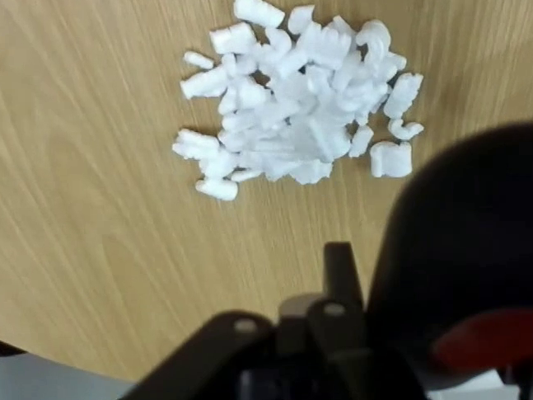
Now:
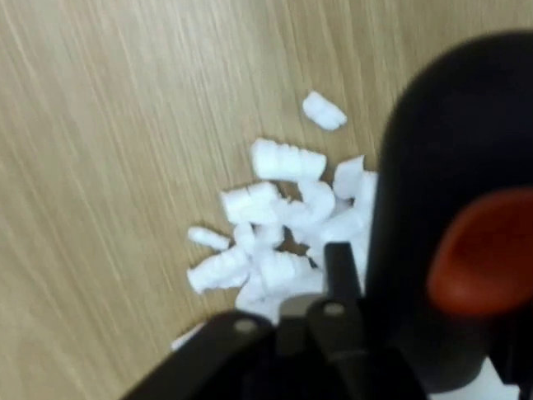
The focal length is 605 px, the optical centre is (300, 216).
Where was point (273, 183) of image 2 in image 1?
[248, 24]
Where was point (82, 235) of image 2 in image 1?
[101, 57]
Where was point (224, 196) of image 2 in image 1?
[212, 34]
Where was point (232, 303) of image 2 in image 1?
[211, 107]
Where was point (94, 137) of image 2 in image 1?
out of view
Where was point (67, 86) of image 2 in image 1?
out of view
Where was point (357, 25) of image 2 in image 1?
out of view
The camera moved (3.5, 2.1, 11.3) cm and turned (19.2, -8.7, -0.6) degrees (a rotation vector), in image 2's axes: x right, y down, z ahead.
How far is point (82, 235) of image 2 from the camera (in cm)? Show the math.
Match in image 1: (101, 57)
Lens distortion: small
With the camera's turn undone = (101, 57) rotated by (-19.2, 8.7, 0.6) degrees = (204, 264)
Shift in x = 204 - 82 = 122 px
Pixels from centre = 204 - 300 = -96 px
Depth = (focal length × move right - pixels from centre × move ahead) / shift = (605 × 3.5 - (-96) × 11.3) / 122 = (2117.5 - (-1084.8)) / 122 = 3202.3 / 122 = 26.2 cm
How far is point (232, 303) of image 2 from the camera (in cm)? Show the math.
Match in image 1: (211, 107)
Lens distortion: small
With the camera's turn undone = (211, 107) rotated by (-19.2, 8.7, 0.6) degrees = (305, 312)
Shift in x = 305 - 232 = 73 px
Pixels from centre = 305 - 300 = 5 px
Depth = (focal length × move right - pixels from centre × move ahead) / shift = (605 × 3.5 - 5 × 11.3) / 73 = (2117.5 - 56.5) / 73 = 2061 / 73 = 28.2 cm
